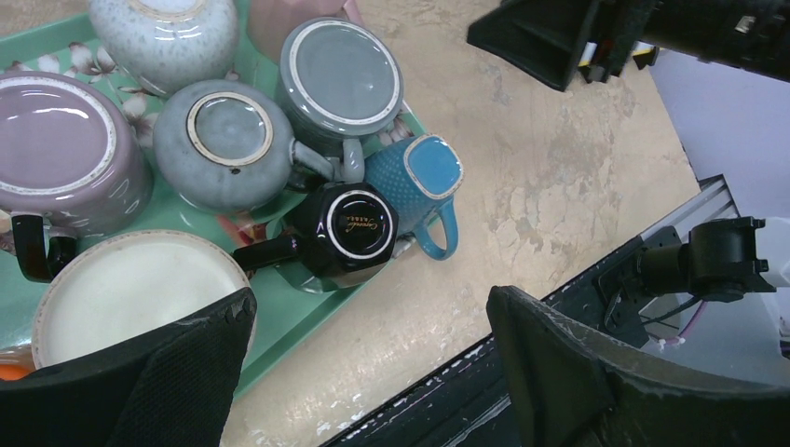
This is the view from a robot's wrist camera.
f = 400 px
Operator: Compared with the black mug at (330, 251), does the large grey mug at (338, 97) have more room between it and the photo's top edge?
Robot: no
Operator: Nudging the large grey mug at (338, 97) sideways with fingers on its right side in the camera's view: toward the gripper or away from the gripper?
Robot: away from the gripper
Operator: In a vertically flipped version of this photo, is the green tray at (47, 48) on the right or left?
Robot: left
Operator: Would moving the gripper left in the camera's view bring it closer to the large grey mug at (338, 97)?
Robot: yes
